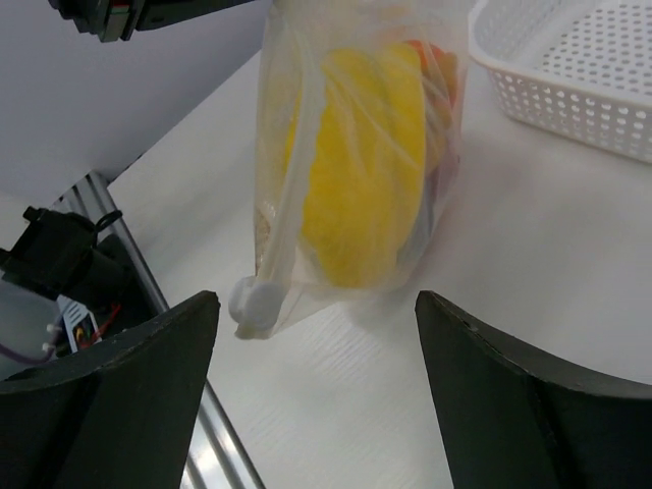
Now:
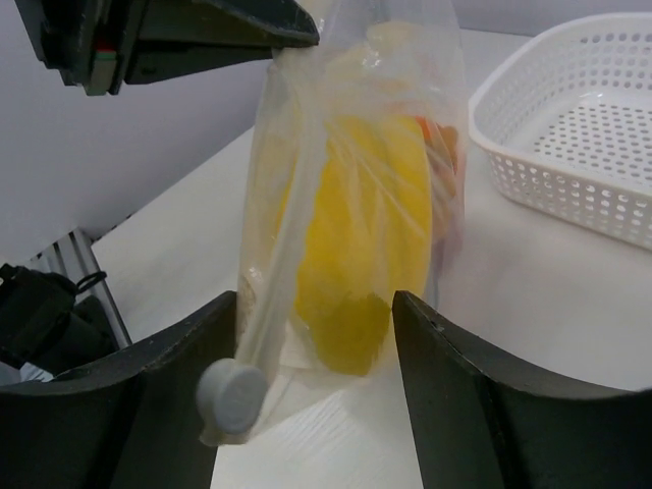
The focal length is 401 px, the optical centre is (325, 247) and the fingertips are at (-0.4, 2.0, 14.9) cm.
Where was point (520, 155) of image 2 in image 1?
[522, 71]
